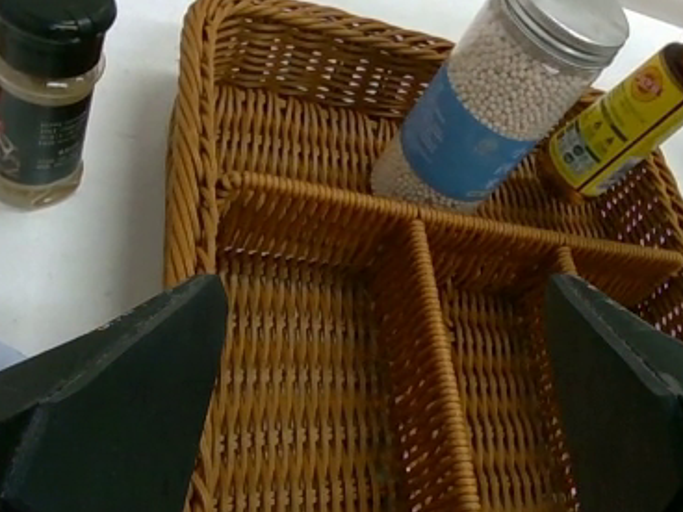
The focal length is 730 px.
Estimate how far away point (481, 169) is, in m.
0.34
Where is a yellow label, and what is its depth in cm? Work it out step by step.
Position in the image: (626, 117)
Edges: (601, 101), (647, 154)
Span in the image = √((647 - 601)² + (154 - 101)²) = 70 px
True span ≈ 3.7 cm
Distance = focal length · true span / span in the image = 730 · 3.7 / 70 = 38.6 cm
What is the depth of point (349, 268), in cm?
35.2
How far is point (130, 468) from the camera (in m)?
0.10
